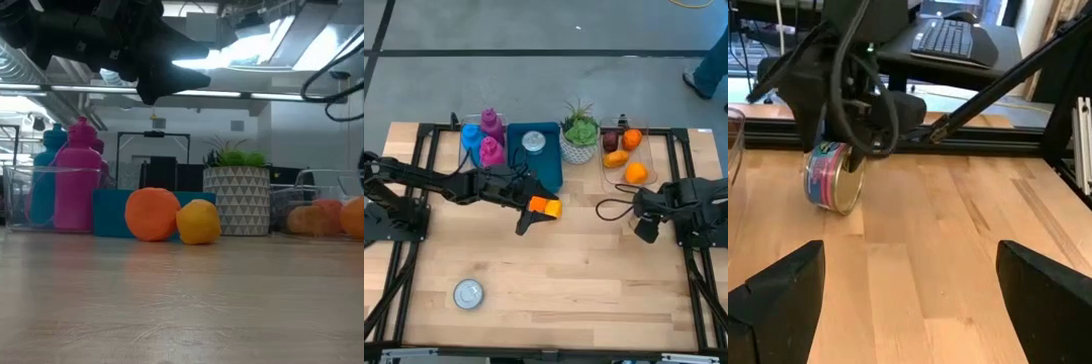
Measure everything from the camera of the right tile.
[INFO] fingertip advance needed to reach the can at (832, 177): 25.8 cm
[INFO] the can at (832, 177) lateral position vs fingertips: 5.7 cm left
